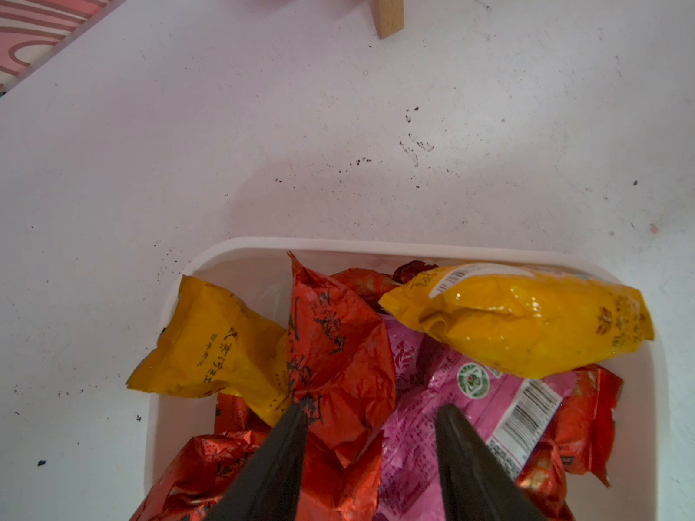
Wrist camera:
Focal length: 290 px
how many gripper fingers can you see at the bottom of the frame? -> two
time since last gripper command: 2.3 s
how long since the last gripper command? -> The last gripper command was 2.3 s ago.
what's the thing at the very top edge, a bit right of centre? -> end of a wooden stick or block
how far is it the glossy yellow-orange sachet near [515, 324] to the long pink sachet near [476, 392] -> 0.045 m
Out of the surface at [291, 207] and the long pink sachet near [476, 392], which one is the farther away? -> the surface at [291, 207]
Quick check: how far is the surface at [575, 199] from the crumpled red foil sachet near [339, 352]? -> 0.185 m
Which is at less depth: the crumpled red foil sachet near [339, 352] or the surface at [67, 276]? -> the crumpled red foil sachet near [339, 352]
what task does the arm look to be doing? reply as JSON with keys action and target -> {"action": "picking or placing", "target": "wrapped packets in a white container"}
